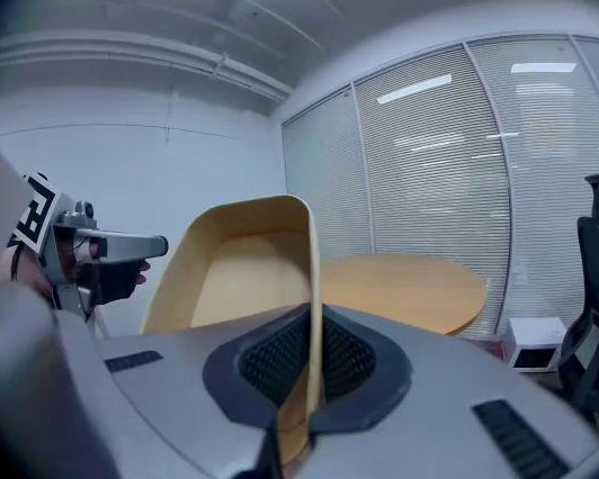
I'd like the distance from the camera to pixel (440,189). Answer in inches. Maybe 37.5 inches.
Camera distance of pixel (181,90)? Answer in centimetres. Pixel (181,90) sits about 138.3 centimetres away.
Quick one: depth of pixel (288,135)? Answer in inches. About 78.6 inches from the camera.
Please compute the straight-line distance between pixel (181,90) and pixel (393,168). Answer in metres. Around 2.490 metres, point to point.
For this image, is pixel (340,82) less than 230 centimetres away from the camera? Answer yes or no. yes
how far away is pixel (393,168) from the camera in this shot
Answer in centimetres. Maybe 117.9 centimetres.
